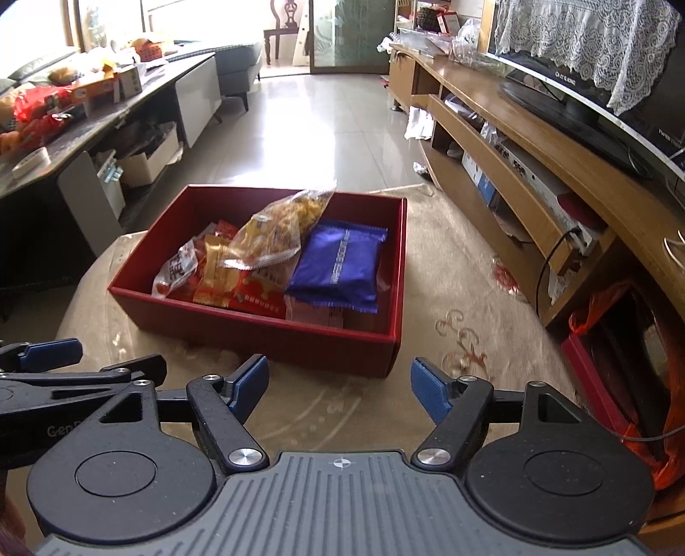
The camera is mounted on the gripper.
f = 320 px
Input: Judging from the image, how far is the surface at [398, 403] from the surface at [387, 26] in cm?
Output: About 283.4cm.
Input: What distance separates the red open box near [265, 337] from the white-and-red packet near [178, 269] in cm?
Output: About 13.0cm.
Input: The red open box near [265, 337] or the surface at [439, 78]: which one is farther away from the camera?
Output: The surface at [439, 78].
